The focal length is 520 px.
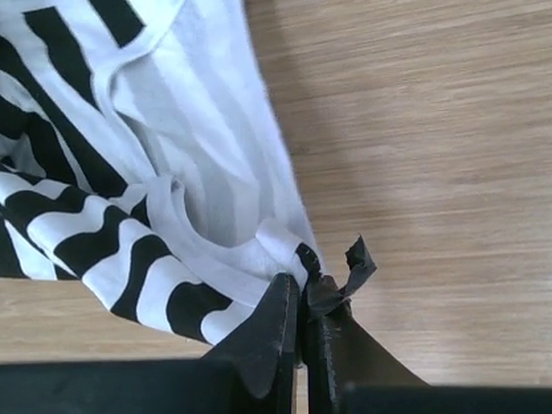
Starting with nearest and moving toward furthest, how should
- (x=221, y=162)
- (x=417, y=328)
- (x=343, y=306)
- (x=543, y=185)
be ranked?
1. (x=343, y=306)
2. (x=543, y=185)
3. (x=417, y=328)
4. (x=221, y=162)

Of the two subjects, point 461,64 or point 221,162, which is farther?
point 221,162

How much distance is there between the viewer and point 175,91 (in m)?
0.283

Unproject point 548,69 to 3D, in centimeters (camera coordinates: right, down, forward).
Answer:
(12.2, -6.2, 22.5)

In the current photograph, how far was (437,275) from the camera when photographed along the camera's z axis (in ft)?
0.795

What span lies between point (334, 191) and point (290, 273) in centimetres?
12.1

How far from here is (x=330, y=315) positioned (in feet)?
0.353

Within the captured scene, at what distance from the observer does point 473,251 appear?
9.31 inches

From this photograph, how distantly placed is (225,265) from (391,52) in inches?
5.09

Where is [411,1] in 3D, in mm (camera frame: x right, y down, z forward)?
(65, -98, 247)

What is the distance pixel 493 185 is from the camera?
23.3 centimetres

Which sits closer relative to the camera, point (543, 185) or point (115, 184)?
point (543, 185)

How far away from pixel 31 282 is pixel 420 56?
0.870 feet

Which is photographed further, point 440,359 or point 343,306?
point 440,359

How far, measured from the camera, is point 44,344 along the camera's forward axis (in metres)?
0.328

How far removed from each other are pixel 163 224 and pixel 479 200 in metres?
0.154

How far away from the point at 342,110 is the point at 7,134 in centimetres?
19.7

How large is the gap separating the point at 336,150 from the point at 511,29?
97 mm

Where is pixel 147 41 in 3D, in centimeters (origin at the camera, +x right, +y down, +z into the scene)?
(-6.9, -8.9, 28.8)

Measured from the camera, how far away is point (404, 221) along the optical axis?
248mm

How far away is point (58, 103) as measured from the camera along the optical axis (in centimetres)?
30.8

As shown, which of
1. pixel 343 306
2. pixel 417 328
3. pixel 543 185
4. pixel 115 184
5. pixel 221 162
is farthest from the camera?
pixel 115 184

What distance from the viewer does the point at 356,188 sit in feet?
0.843
